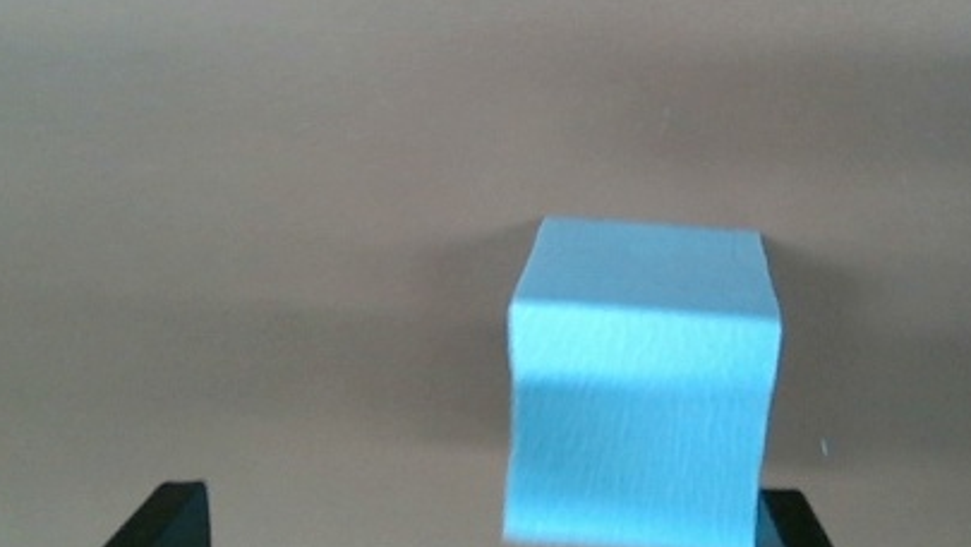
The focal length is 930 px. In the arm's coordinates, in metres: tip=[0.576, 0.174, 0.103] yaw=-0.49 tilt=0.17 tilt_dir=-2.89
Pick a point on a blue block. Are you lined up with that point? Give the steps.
Blue block: pixel (638, 385)
Going straight down, the gripper lands at: (524, 400)
Gap right in the picture ≈ 0.024 m
Gap up in the picture ≈ 0.005 m
Picture right, in the arm's axes = (cos(yaw), sin(yaw)) = (cos(-0.49), sin(-0.49)) = (0.882, -0.471)
Picture up, in the arm's axes = (-sin(yaw), cos(yaw)) = (0.471, 0.882)
Move = gap right · picture right + gap up · picture up = 0.024 · (0.882, -0.471) + 0.005 · (0.471, 0.882) = (0.024, -0.007) m
Goal = tip + move = (0.576, 0.174) + (0.024, -0.007) = (0.600, 0.167) m
Length of the move = √(0.024² + (-0.007)²) = 0.025 m
Lined up (within 0.02 m)? 0.025 ≥ 0.02, so no
